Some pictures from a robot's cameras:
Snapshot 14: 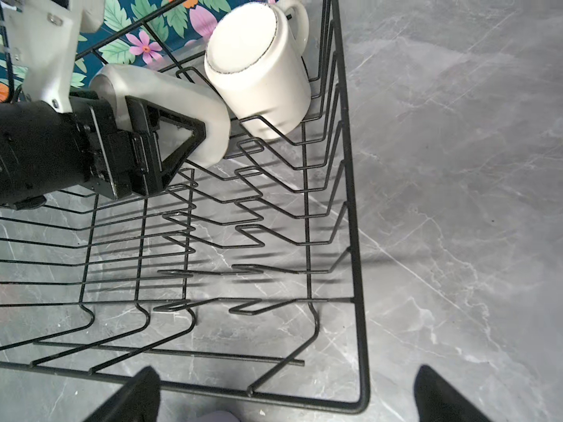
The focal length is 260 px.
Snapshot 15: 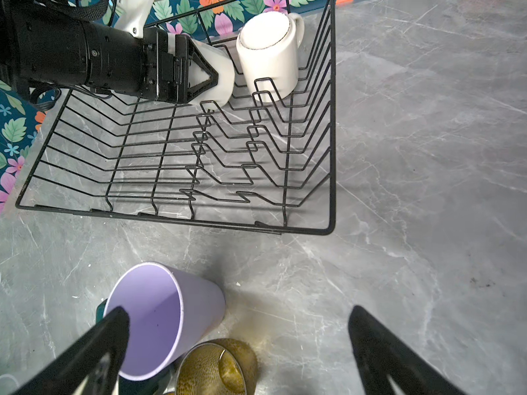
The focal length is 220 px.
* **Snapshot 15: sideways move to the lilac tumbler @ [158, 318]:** Left 9 centimetres.
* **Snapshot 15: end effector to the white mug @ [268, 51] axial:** 27 centimetres.
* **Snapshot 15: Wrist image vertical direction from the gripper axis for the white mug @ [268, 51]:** Up.
